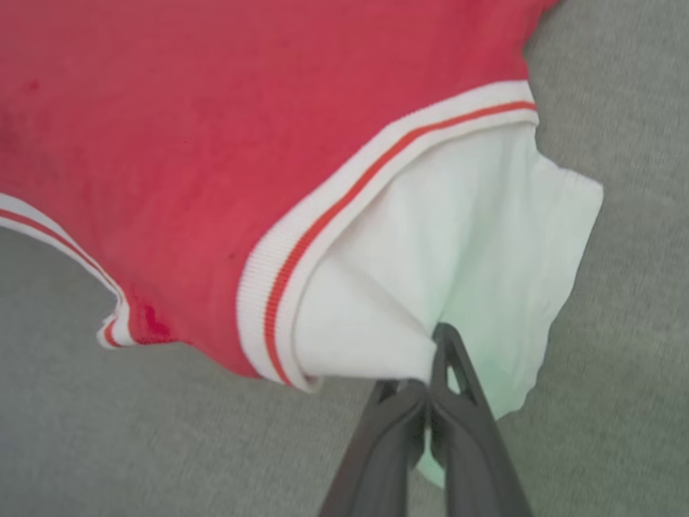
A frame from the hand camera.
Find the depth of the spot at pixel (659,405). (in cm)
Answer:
15.0 centimetres
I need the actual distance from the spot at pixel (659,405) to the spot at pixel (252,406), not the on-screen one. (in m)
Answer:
0.163 metres
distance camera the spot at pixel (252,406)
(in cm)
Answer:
19.7 centimetres
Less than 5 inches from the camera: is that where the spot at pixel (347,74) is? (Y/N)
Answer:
N
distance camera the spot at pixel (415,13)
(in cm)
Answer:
20.0 centimetres
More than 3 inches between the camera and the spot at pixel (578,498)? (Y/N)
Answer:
Y
